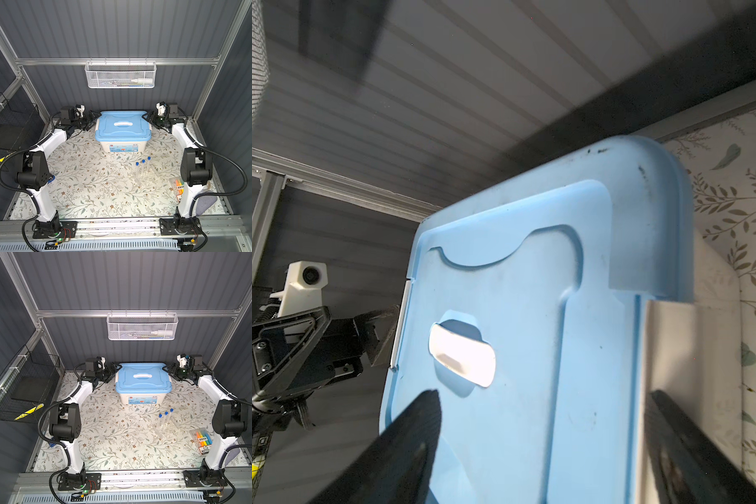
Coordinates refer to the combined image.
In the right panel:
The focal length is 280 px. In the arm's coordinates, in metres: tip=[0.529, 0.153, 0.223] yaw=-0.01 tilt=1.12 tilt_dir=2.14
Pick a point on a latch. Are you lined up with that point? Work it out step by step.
Latch: at (670, 349)
Spot straight below the gripper: (593, 400)
Gap right in the picture ≈ 0.032 m
Gap up in the picture ≈ 0.016 m
Picture right, in the arm's axes = (cos(yaw), sin(yaw)) = (cos(-0.01), sin(-0.01)) = (1.000, -0.010)
Picture up, in the arm's axes = (-sin(yaw), cos(yaw)) = (0.010, 1.000)
Move = gap right × picture right + gap up × picture up = 0.032 × (1.000, -0.010) + 0.016 × (0.010, 1.000) = (0.032, 0.016) m
Goal = tip + move = (0.529, 0.153) + (0.032, 0.016) = (0.561, 0.169) m
Distance to move = √(0.032² + 0.016²) = 0.036 m
Lined up (within 0.02 m)? 0.036 ≥ 0.02, so no
